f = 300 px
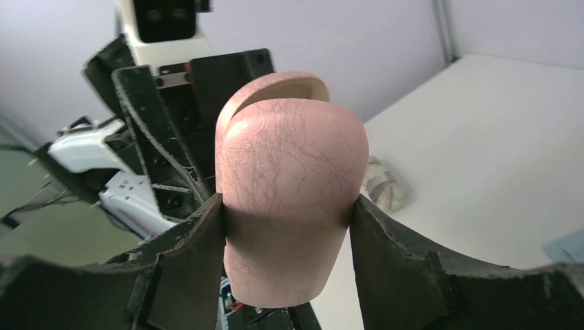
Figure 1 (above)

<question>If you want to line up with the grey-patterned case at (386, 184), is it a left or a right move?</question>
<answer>Right</answer>
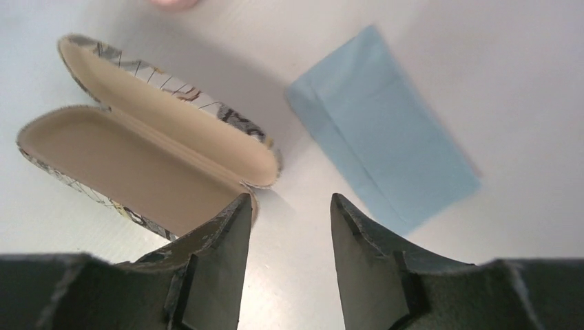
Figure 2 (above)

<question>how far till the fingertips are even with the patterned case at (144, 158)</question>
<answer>Approx. 2.2 inches</answer>
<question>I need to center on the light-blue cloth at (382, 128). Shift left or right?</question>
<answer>Right</answer>
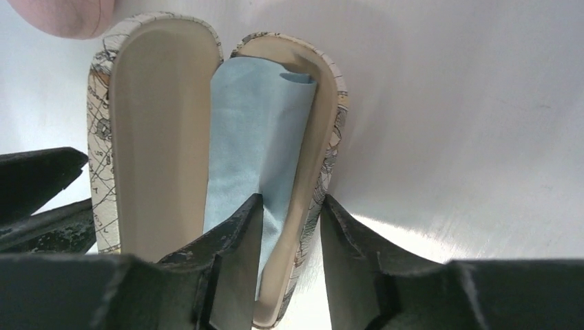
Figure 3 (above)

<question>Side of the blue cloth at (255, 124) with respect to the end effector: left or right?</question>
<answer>Left</answer>
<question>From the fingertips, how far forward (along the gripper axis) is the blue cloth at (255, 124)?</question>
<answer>Approx. 0.4 inches</answer>
